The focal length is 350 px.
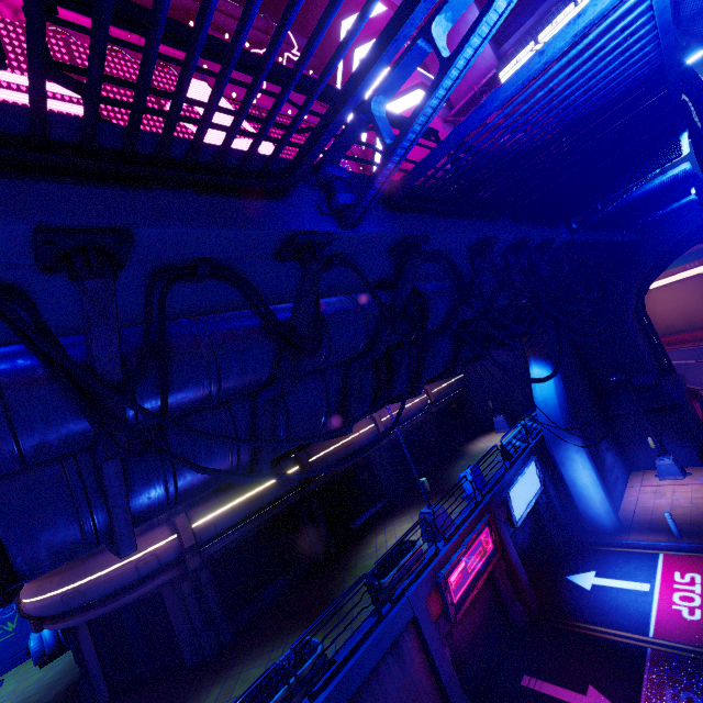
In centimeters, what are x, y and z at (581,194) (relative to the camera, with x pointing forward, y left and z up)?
(630, -413, 281)

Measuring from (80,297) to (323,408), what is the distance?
348 cm

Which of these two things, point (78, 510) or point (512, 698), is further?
point (512, 698)

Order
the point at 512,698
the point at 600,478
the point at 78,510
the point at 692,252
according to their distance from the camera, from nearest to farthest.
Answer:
1. the point at 78,510
2. the point at 512,698
3. the point at 600,478
4. the point at 692,252

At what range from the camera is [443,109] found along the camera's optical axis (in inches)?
1016

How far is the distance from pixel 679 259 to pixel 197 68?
53.7 m

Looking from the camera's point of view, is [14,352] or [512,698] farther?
[512,698]

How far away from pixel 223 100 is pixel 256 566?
22188 millimetres

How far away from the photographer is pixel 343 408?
17.4 ft

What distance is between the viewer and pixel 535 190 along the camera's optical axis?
5051 mm

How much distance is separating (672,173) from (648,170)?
66.4 inches

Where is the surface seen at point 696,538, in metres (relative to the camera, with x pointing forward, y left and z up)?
(14.02, -13.77, -7.47)

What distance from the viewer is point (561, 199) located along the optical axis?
20.0 feet

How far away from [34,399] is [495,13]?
3.59 m

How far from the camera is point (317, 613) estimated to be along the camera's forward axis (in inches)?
461

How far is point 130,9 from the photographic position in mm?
2527

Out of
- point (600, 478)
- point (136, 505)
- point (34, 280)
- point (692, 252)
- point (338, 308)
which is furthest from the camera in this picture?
point (692, 252)

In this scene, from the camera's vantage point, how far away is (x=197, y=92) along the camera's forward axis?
683 inches

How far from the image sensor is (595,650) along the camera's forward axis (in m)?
11.5

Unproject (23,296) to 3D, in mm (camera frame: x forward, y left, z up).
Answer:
(2043, 1906, 322)

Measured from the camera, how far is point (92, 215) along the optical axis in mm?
1790

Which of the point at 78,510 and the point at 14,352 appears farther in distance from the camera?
the point at 78,510

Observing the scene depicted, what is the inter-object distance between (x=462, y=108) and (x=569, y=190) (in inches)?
989
